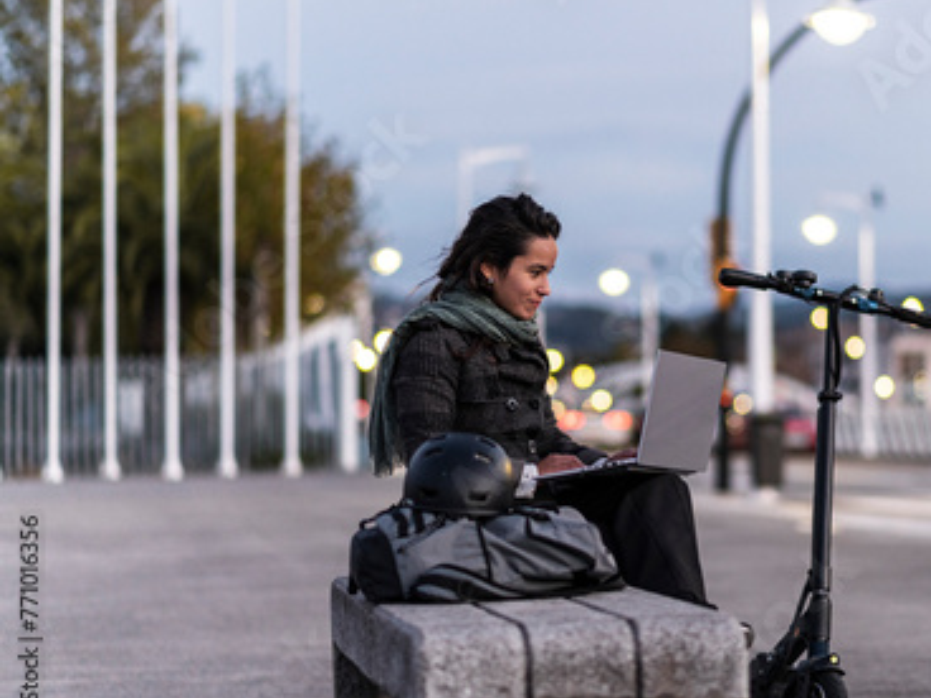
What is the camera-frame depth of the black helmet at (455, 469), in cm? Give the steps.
Opposite edges: (405, 474), (520, 474)
Real size across the line of sight ≈ 25.9 cm
Size in pixels = 520 - 405 = 115 px
Focal length ≈ 2030 px
Depth = focal length * real size / size in pixels = 2030 * 25.9 / 115 = 457.2 cm
